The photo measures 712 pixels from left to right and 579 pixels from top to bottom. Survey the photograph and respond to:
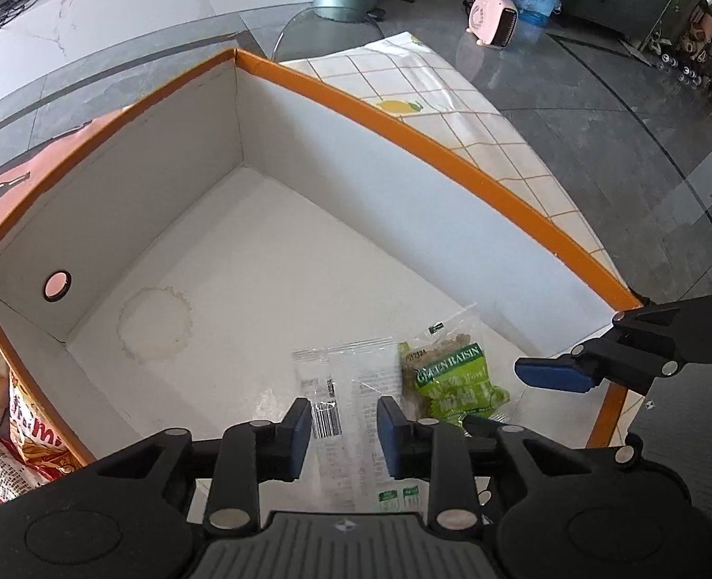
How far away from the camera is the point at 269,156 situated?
0.28m

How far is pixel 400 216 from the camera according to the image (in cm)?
25.6

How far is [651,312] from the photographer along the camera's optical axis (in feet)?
0.48

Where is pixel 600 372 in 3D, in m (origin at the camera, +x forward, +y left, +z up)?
(0.162, -0.123, -0.039)

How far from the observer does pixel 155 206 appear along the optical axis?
23.4 cm

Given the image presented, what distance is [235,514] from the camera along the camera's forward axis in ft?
0.18

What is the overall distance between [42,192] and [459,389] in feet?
0.85

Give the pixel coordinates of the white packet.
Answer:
(349, 425)

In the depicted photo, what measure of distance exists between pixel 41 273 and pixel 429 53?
51.5 cm

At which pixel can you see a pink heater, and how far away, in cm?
[494,20], 121.0 cm

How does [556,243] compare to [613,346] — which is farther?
[556,243]

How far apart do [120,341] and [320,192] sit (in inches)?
7.11

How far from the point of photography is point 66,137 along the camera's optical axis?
0.30 meters

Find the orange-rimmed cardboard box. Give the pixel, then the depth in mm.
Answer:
[447,160], 203 mm

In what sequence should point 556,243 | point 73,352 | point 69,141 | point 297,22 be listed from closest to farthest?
1. point 556,243
2. point 73,352
3. point 69,141
4. point 297,22

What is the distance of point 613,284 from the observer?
0.604ft

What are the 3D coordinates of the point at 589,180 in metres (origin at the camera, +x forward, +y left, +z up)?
(1.041, -0.749, 0.360)

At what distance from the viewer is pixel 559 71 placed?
54.35 inches

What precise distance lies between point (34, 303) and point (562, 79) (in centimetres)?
186.9

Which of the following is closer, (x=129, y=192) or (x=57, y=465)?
(x=57, y=465)
